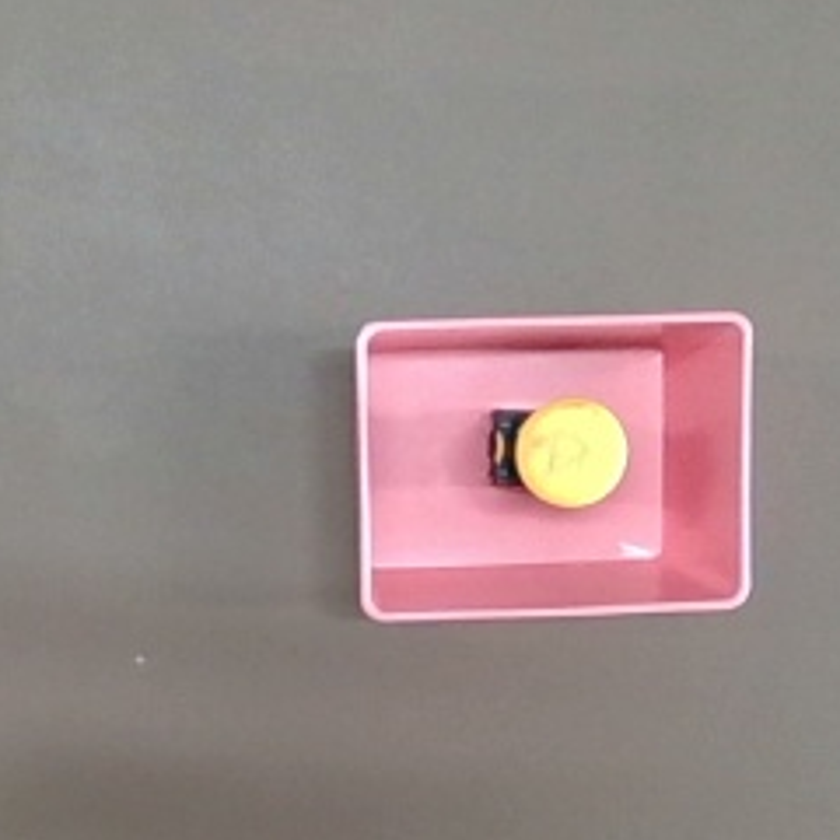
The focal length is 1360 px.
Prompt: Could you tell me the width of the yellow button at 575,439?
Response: roughly 1.6 in

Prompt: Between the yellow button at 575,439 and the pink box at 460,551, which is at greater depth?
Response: The pink box is the farther one.

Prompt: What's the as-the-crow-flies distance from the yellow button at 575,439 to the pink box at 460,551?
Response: 3.9 in

